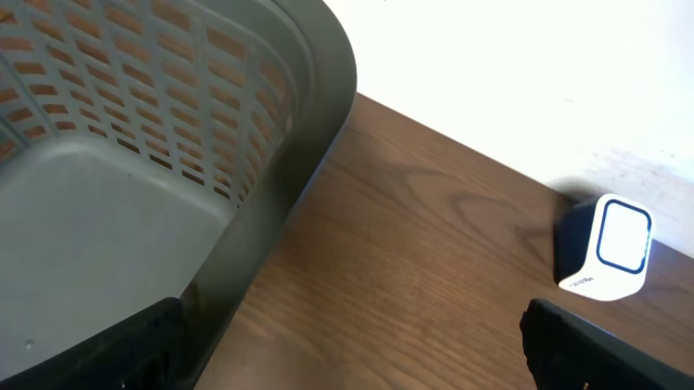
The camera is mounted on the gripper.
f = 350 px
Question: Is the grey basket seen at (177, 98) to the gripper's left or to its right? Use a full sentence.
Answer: The side of the gripper that the grey basket seen at (177, 98) is on is the left.

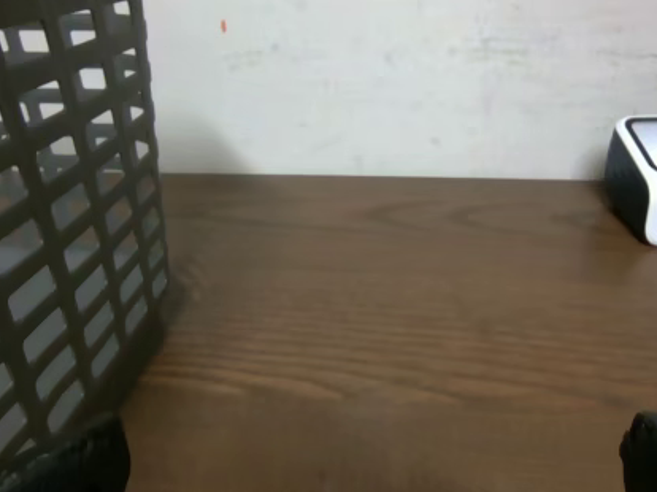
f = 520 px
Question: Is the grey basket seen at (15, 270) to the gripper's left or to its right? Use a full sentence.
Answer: The side of the gripper that the grey basket seen at (15, 270) is on is the left.

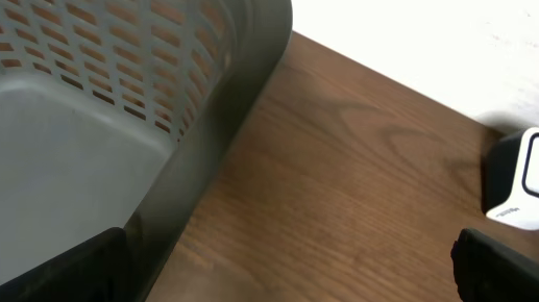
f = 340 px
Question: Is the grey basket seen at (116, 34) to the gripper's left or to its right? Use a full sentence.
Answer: The side of the gripper that the grey basket seen at (116, 34) is on is the left.

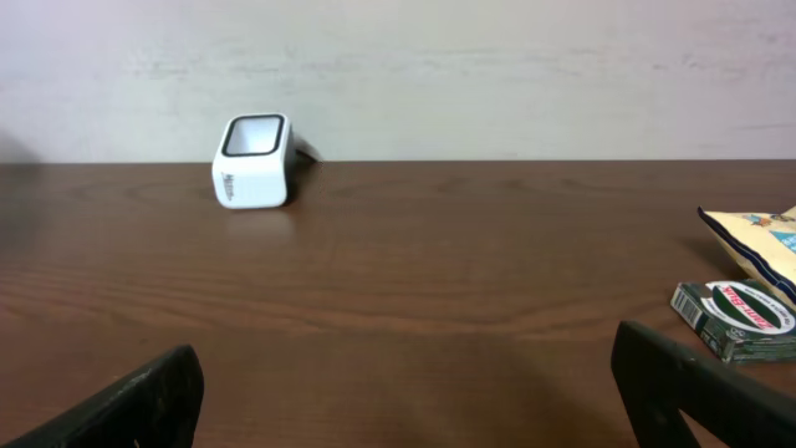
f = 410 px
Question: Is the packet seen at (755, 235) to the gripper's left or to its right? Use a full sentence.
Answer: The side of the gripper that the packet seen at (755, 235) is on is the right.

